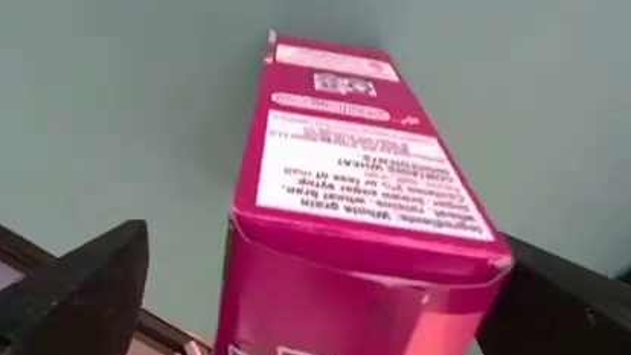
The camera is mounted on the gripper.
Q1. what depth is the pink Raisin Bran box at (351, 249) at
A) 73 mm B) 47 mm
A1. A

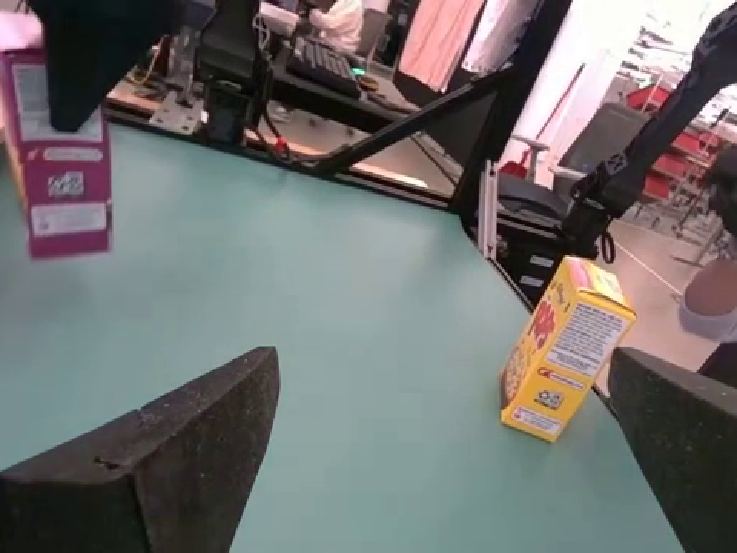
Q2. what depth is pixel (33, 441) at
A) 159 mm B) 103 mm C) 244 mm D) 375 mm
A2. C

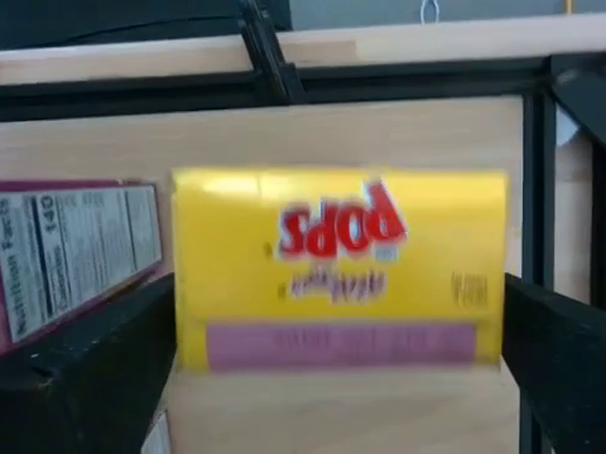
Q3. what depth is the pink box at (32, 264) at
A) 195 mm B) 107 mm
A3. B

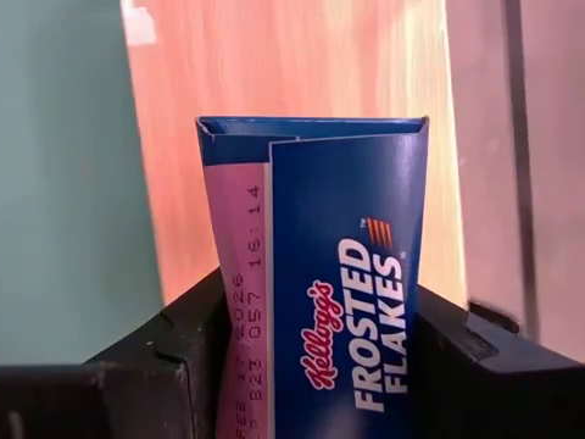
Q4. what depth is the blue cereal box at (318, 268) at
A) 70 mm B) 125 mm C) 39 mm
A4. A

